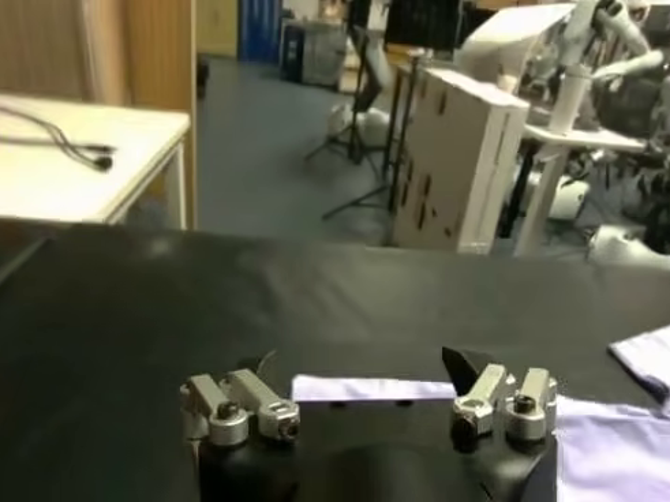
* **point (384, 71) range from camera (m):** 3.7
* **point (161, 218) / point (227, 229) distance (m):** 0.3
* **extra camera distance point (161, 218) compared to point (10, 429) (m):** 1.9
* **point (227, 229) z-depth (m):** 2.4
* **real distance point (384, 71) to point (10, 429) (m):** 3.8
* **point (564, 225) observed depth (m):** 2.8
